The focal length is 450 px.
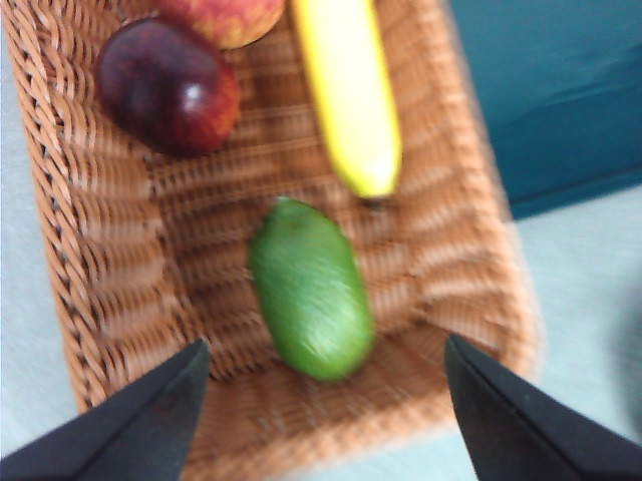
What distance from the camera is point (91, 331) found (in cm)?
18.6

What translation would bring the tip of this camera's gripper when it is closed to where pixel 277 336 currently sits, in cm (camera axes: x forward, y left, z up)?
(8.2, 2.4, -1.3)

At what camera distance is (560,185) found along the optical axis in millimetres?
289

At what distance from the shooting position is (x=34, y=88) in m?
0.192

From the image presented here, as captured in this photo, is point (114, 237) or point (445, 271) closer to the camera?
point (114, 237)

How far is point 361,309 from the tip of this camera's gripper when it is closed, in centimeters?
8.5

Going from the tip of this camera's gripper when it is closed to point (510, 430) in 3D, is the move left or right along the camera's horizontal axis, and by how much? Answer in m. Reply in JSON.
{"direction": "right", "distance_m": 0.033}

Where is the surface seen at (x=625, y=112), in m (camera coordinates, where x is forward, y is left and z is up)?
(0.302, -0.196, 0.085)

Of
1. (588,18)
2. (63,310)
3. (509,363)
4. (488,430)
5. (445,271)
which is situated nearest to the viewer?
(488,430)

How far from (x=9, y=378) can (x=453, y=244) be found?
237 millimetres

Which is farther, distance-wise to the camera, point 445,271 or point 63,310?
point 445,271

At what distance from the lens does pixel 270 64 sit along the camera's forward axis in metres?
0.265

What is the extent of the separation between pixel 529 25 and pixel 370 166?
0.170 m

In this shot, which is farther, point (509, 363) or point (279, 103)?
point (279, 103)

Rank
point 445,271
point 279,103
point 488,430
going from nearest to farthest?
point 488,430 < point 445,271 < point 279,103

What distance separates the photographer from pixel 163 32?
199 millimetres

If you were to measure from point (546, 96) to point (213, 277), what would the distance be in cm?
23.8

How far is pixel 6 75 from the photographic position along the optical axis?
0.250 metres

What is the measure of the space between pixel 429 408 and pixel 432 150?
4.82 inches

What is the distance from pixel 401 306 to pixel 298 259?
3.33 inches

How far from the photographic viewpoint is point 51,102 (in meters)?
0.194

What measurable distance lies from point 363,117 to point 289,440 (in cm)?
15.4

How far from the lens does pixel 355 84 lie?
232 mm

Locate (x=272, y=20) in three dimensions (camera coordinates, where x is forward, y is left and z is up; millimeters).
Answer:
(241, 30, 116)

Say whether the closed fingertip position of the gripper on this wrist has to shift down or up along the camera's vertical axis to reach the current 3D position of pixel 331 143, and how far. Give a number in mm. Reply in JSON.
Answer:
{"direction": "up", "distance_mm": 80}

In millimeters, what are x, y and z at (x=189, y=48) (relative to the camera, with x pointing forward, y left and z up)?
(201, 61, 85)

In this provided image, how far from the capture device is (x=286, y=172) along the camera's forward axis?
0.259m
